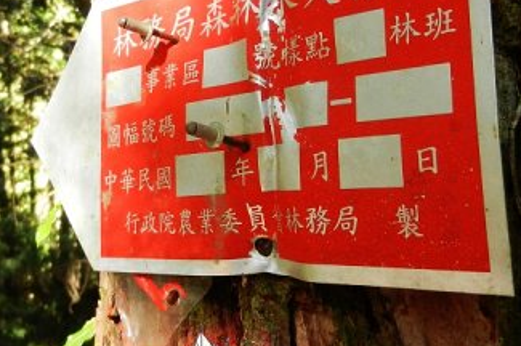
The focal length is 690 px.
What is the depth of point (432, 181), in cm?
33.2
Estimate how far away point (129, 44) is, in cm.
46.2
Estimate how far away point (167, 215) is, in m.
0.425
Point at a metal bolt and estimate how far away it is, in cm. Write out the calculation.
Position in the image: (215, 135)
Endpoints: (186, 125), (249, 148)
Size in pixels = √((249 − 186)² + (148 − 125)²) = 67 px
Actual size ≈ 3.8 cm
Distance = focal length × actual size ÷ size in pixels = 690 × 3.8 ÷ 67 = 39.1 cm
